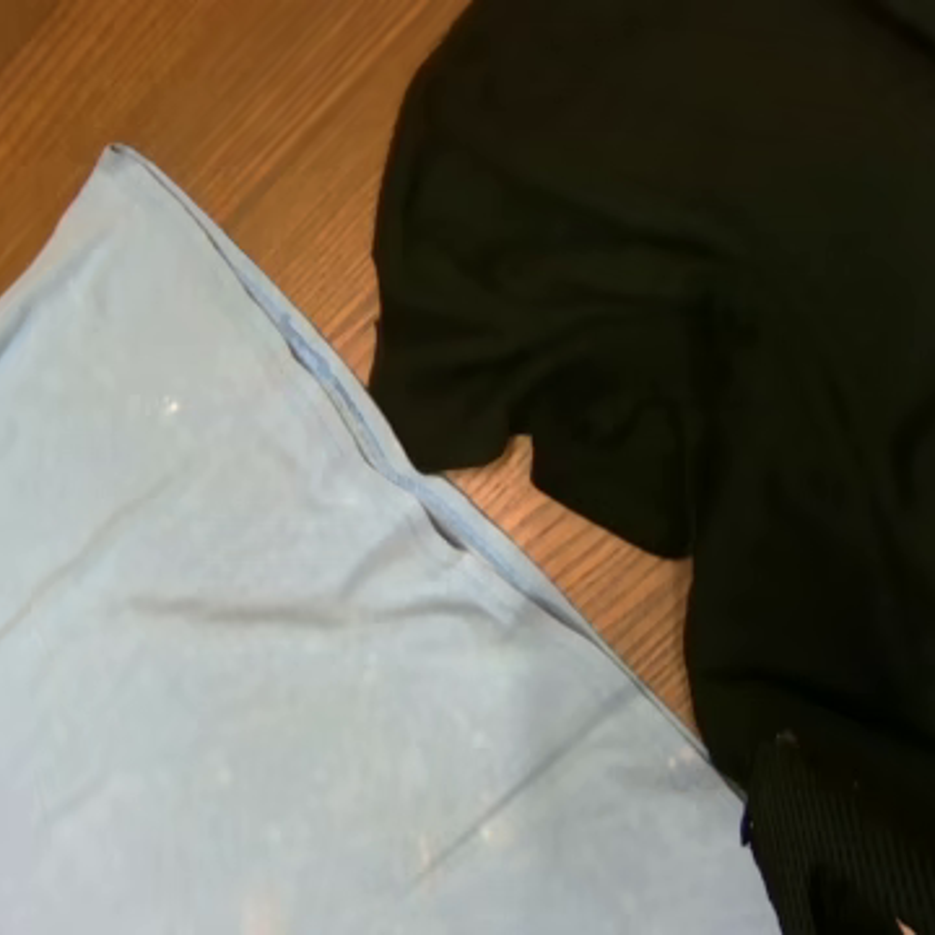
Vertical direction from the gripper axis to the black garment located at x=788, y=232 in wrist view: up
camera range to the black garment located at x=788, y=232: 35.3 centimetres
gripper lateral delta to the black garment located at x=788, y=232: right: 18.0 centimetres
